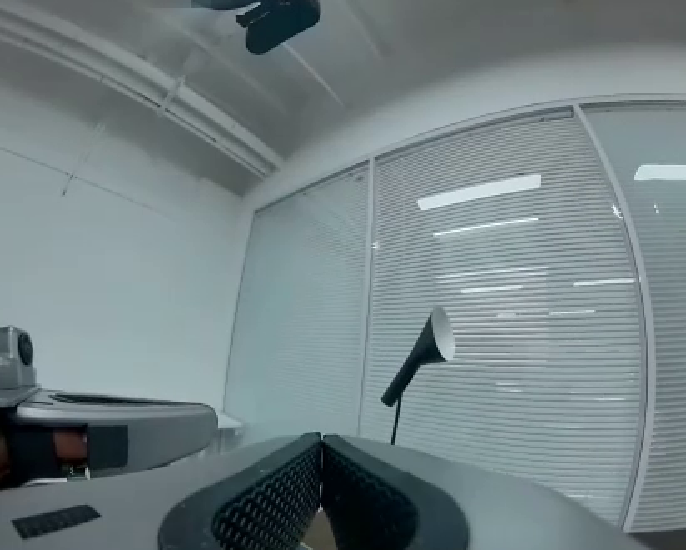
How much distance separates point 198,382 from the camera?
4.681 ft

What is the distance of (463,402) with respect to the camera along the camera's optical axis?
0.79m

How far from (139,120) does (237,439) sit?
254.0 cm

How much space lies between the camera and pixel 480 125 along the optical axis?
113.0 centimetres

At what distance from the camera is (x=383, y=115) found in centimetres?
154.6

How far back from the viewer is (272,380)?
130.5 centimetres

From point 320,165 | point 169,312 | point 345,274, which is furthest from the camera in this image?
point 320,165

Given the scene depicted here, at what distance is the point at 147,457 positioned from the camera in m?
0.08

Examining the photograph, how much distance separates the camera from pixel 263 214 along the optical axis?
194.0 centimetres

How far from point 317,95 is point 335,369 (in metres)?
2.35

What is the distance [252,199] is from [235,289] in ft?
2.73

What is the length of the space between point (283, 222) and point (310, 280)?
576mm

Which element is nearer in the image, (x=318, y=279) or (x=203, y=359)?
(x=318, y=279)

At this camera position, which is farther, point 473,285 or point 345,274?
point 345,274

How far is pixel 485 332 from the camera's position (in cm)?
84.6

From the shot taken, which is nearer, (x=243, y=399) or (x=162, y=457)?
(x=162, y=457)

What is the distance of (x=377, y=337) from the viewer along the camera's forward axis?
1.07m

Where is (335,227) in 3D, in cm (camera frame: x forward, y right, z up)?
(144.1, -4.1, 27.1)

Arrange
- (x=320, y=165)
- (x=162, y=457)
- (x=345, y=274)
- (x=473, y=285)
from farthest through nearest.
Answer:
1. (x=320, y=165)
2. (x=345, y=274)
3. (x=473, y=285)
4. (x=162, y=457)

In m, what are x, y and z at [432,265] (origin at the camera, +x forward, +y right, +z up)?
(1.049, 0.375, 0.043)

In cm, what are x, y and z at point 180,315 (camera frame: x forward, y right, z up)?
(148.6, -109.1, -25.2)

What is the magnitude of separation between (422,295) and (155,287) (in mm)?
1606

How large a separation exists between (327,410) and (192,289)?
1.26 m
